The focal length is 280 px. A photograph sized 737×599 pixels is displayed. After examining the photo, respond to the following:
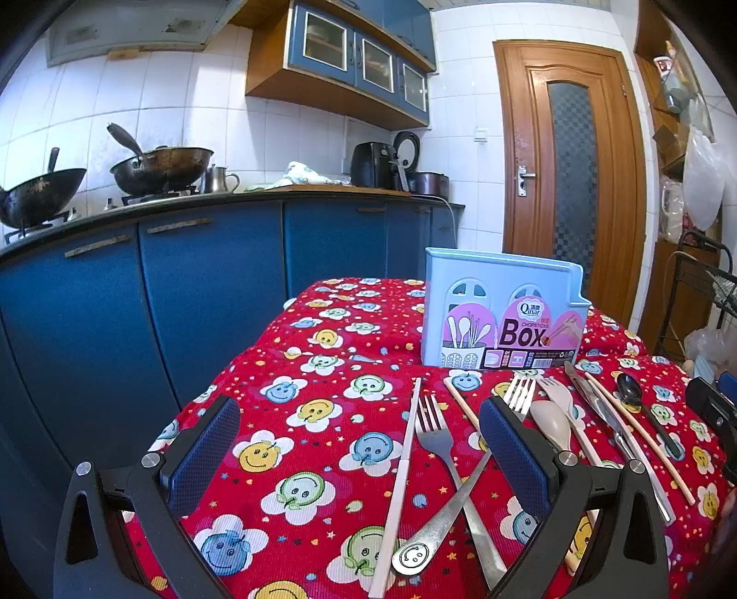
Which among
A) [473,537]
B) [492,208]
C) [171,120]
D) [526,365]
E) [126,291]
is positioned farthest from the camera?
[492,208]

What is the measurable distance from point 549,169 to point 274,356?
1.630m

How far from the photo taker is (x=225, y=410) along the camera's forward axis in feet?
0.300

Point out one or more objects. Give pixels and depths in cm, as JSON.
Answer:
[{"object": "steel fork", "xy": [519, 394], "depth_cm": 20.9}]

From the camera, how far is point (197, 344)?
0.599 metres

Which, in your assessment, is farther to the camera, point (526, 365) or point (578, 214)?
point (578, 214)

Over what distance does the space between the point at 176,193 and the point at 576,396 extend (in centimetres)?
98.9

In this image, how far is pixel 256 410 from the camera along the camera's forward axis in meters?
0.205

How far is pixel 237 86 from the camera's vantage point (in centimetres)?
85.2

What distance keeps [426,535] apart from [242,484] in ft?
0.355

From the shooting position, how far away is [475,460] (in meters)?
0.157

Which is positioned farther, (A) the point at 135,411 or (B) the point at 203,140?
(B) the point at 203,140

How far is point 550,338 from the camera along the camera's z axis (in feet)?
0.810

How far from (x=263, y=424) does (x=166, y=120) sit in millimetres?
1172

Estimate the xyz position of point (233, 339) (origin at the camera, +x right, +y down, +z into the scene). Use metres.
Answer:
(-0.330, 0.060, 0.677)

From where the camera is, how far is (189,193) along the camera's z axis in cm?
70.1

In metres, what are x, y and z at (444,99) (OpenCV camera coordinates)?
(0.520, -1.371, 1.369)

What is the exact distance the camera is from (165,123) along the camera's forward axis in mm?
696
